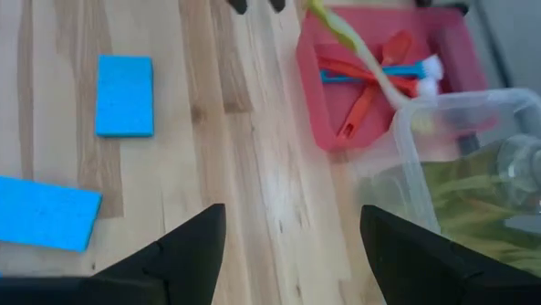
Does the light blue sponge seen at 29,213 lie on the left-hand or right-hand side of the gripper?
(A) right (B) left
B

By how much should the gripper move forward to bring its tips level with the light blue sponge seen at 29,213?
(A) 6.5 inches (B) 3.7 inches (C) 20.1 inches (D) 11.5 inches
A

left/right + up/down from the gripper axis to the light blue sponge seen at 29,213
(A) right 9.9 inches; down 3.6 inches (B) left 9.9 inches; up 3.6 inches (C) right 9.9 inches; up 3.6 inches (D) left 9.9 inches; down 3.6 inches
D

